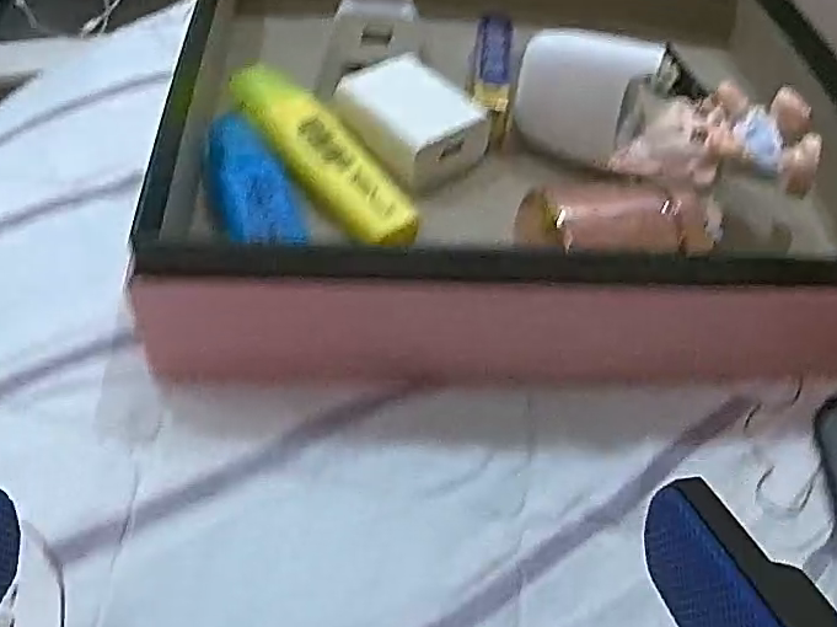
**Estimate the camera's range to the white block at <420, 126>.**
27.7 centimeters

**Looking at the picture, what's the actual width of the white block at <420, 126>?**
5.7 centimeters

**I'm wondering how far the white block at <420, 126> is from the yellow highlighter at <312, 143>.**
4.1 centimeters

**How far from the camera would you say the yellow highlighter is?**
28.0 centimeters

